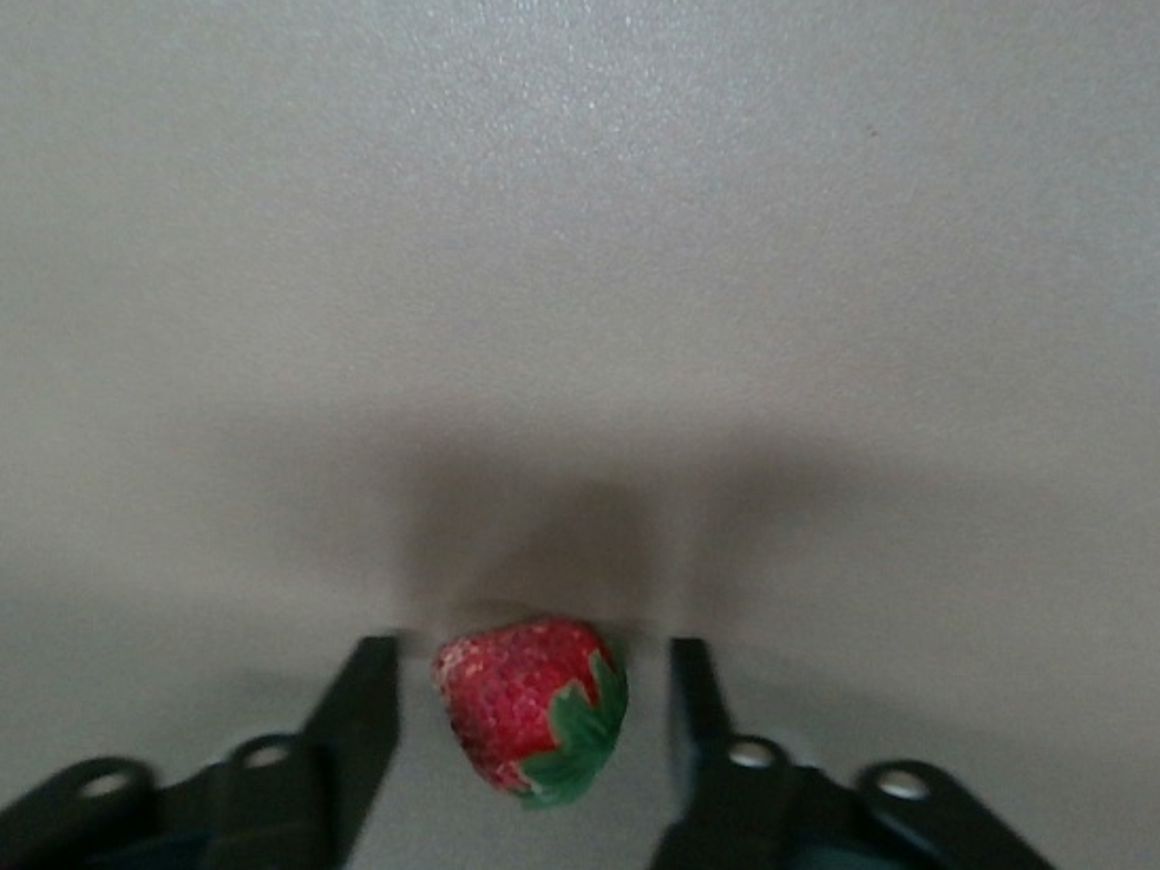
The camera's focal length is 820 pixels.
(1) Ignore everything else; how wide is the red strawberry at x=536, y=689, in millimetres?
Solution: Maybe 31 mm.
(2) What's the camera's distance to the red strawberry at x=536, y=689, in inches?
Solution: The camera is 5.5 in from the red strawberry at x=536, y=689.
